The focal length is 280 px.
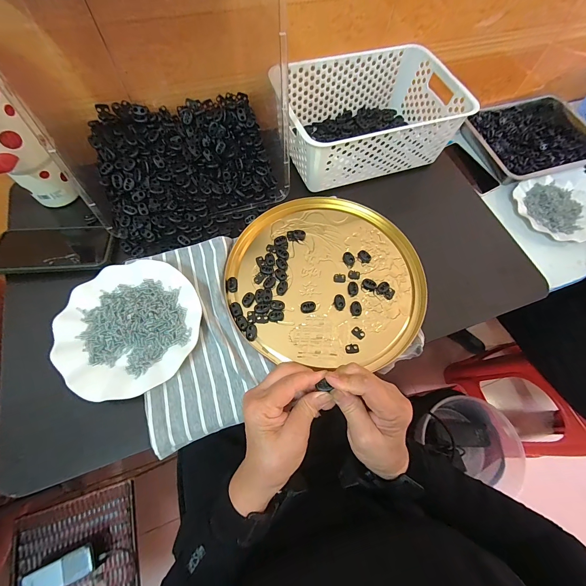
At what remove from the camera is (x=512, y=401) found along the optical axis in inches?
45.63

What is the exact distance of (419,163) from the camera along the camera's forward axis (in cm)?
53.9

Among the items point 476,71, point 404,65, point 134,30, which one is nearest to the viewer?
point 134,30

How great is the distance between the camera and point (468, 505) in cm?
29.1

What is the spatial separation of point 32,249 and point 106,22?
1.174 ft

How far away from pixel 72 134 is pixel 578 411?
3.984ft

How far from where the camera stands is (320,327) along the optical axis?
407 mm

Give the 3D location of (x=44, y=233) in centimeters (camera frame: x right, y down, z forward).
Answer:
(-43.8, -10.5, 49.9)

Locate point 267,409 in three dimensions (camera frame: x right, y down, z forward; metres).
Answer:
(-0.024, 0.109, 0.265)

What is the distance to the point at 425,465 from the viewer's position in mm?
305

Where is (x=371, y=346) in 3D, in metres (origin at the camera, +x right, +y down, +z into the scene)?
(0.110, 0.075, 0.397)

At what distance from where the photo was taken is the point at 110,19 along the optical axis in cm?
37.1

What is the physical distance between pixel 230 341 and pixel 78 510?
660 millimetres

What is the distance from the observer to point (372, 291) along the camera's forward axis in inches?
16.92

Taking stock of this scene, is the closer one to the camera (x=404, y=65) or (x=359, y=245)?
(x=359, y=245)

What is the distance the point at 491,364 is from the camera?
97.8cm

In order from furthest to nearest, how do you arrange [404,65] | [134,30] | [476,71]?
[476,71], [404,65], [134,30]

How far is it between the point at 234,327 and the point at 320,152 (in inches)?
11.43

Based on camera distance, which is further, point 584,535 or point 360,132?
point 584,535

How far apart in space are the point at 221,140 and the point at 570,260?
75.8 cm

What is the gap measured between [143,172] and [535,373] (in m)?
1.064

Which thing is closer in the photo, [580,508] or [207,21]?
[207,21]

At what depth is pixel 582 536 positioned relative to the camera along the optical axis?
1.143 metres
